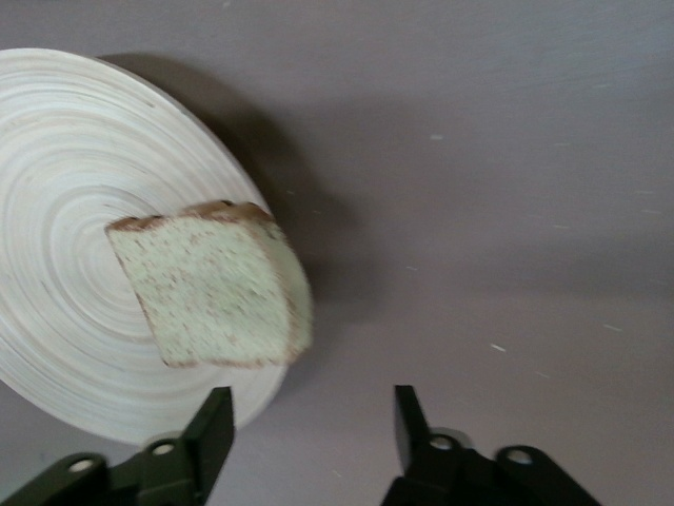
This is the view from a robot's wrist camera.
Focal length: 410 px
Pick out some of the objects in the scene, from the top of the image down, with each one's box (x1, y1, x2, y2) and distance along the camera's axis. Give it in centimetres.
1. white round plate: [0, 48, 285, 444], 26.2 cm
2. bread slice: [105, 201, 312, 367], 25.3 cm

